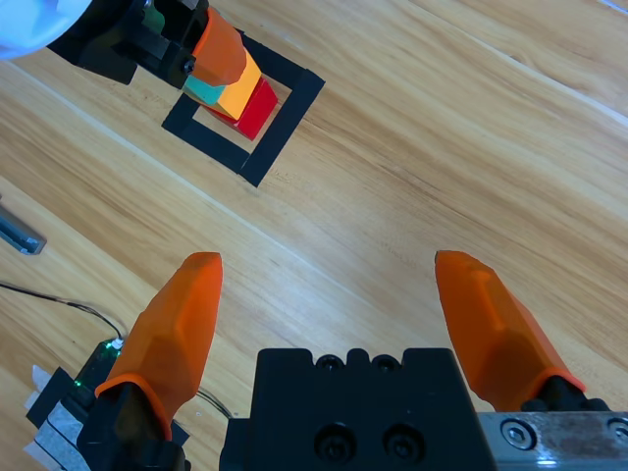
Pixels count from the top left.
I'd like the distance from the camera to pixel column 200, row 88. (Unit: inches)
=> 8.7 in
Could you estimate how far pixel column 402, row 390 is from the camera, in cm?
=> 7.4 cm
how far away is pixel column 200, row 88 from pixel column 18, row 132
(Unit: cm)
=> 24.2 cm
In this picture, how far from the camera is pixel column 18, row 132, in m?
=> 0.348 m
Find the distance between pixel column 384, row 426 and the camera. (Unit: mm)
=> 68 mm
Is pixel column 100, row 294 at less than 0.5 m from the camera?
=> yes
